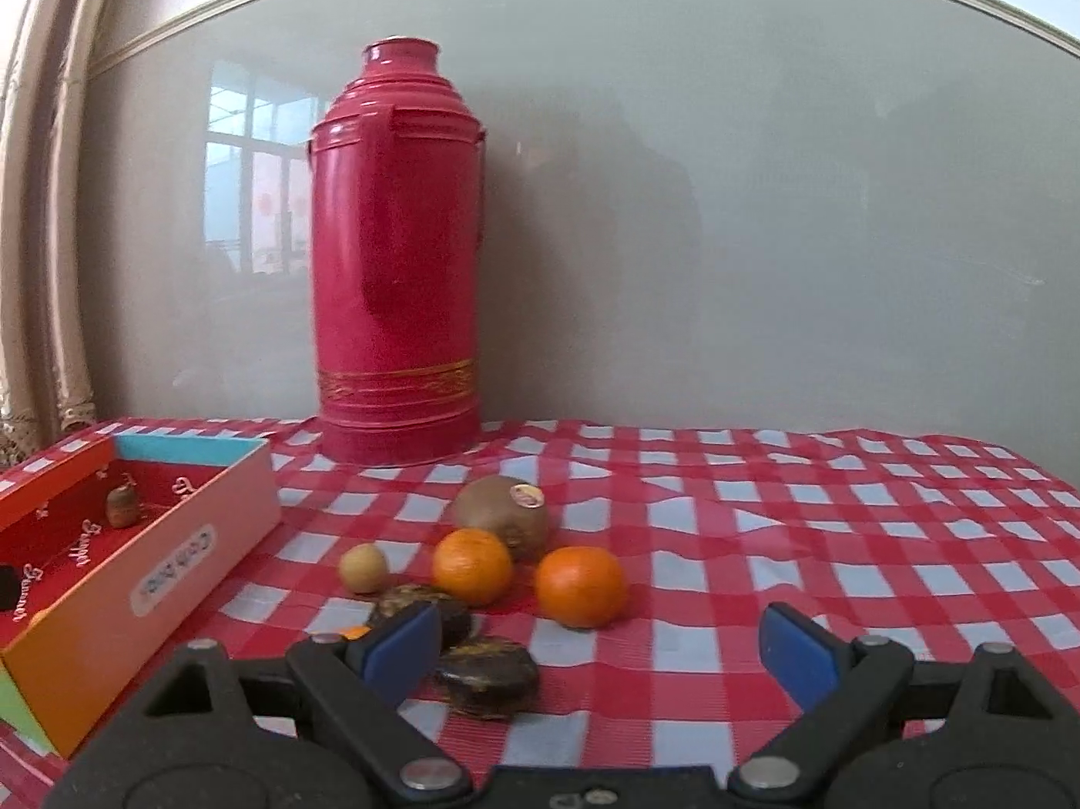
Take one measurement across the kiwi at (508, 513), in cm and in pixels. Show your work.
Real size ≈ 5.6 cm
Edges: (463, 487), (549, 537)
Size in pixels = √((549 - 463)² + (537 - 487)²) = 99 px
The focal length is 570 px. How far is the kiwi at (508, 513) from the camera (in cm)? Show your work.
Distance from the camera = focal length · real size / size in pixels = 570 · 5.6 / 99 = 32.2 cm
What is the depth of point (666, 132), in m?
0.470
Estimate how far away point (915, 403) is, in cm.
55.0
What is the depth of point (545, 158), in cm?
48.3
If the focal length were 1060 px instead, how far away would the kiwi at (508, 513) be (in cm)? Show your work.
Distance from the camera = focal length · real size / size in pixels = 1060 · 5.6 / 99 = 60.0 cm
